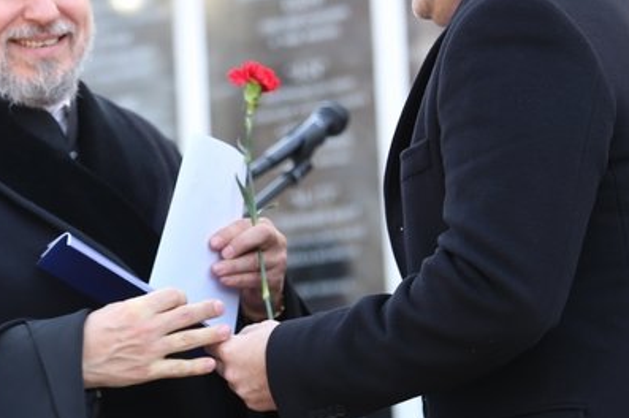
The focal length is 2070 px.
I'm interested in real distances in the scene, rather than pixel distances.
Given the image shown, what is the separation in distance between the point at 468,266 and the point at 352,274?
144 inches

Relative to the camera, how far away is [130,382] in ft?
12.5

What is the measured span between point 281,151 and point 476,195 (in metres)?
1.31

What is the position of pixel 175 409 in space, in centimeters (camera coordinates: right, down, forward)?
(-28, 41, 421)

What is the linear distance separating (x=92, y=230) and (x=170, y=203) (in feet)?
0.89

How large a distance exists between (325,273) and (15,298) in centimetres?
296

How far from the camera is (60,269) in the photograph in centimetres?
386

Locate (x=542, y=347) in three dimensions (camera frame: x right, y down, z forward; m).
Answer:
(0.37, 0.22, 3.36)

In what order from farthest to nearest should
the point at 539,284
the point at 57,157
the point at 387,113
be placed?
1. the point at 387,113
2. the point at 57,157
3. the point at 539,284

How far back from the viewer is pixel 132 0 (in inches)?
297

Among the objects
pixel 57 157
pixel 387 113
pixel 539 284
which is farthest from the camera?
pixel 387 113

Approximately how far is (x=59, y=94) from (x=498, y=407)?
4.41 feet

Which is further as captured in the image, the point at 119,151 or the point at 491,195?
the point at 119,151

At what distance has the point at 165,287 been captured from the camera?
3.90 m

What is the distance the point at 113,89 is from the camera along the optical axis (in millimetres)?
7583

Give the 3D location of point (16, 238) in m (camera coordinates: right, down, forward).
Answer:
(-0.59, 0.06, 4.11)

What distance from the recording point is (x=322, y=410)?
3495 mm

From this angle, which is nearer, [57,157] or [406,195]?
[406,195]

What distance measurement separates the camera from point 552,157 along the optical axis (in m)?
3.23

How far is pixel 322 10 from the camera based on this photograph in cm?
702

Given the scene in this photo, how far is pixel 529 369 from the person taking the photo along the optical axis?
11.1 feet

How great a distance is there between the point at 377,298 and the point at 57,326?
2.31 ft

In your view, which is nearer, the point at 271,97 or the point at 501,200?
the point at 501,200
